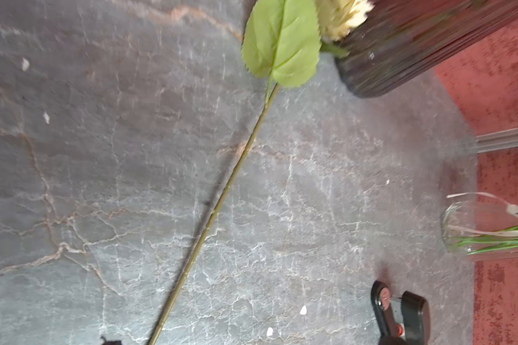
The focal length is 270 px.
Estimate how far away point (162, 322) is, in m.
0.192
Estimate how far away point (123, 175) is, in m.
0.183
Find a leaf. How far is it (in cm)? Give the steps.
Pixel: (280, 46)
Opposite edges: (249, 16), (318, 29)
Size in pixels = √((318 − 249)² + (29 − 16)²) = 70 px
True size ≈ 6.3 cm
Depth = focal length × true size / size in pixels = 270 × 6.3 / 70 = 24.3 cm
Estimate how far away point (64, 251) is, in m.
0.161
